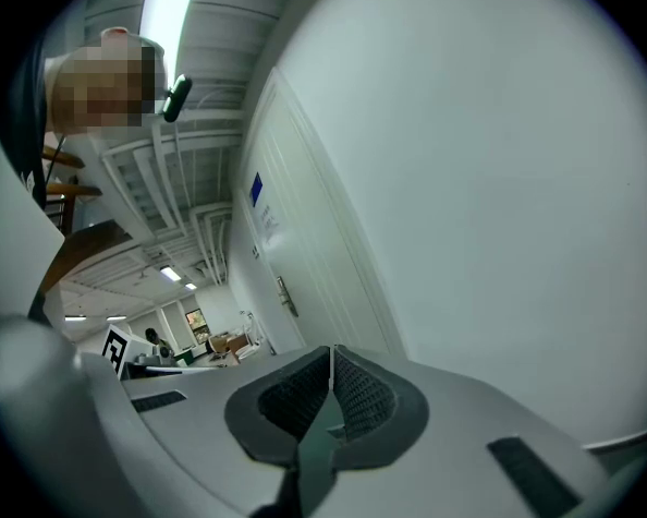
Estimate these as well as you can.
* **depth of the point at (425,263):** 41.4 cm
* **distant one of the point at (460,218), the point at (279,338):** The point at (279,338)
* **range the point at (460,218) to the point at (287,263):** 101.6 cm
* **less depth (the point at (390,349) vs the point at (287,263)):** The point at (390,349)
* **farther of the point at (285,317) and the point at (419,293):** The point at (285,317)
